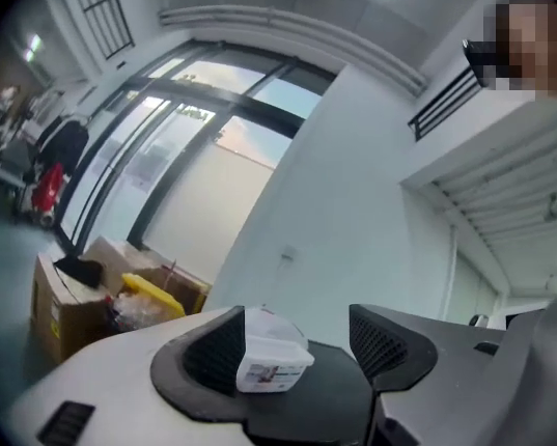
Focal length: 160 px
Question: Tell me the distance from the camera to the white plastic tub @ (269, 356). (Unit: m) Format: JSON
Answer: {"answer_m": 0.241}

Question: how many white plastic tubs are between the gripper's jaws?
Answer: There is one white plastic tub.

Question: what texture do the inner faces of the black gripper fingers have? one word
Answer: ridged

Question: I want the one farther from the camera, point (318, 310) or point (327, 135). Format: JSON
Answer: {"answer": "point (327, 135)"}

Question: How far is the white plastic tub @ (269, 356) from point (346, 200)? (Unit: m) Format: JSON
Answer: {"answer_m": 1.244}

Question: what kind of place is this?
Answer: indoor room with high ceiling

